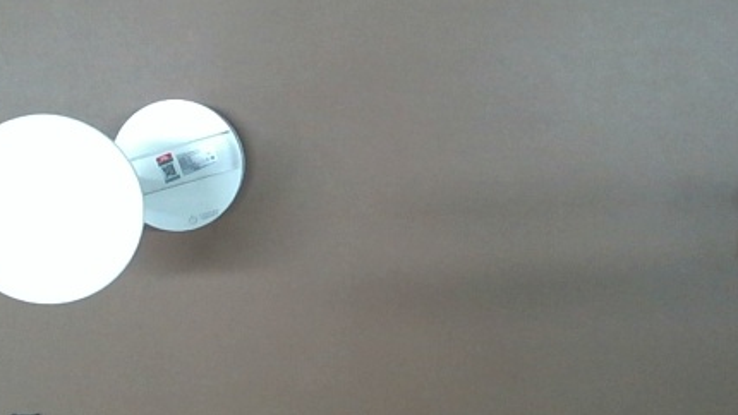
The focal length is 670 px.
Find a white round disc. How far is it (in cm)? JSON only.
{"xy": [45, 198], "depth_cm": 40.5}
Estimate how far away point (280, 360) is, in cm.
64.6
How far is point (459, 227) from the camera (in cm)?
63.0
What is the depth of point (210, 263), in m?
0.64
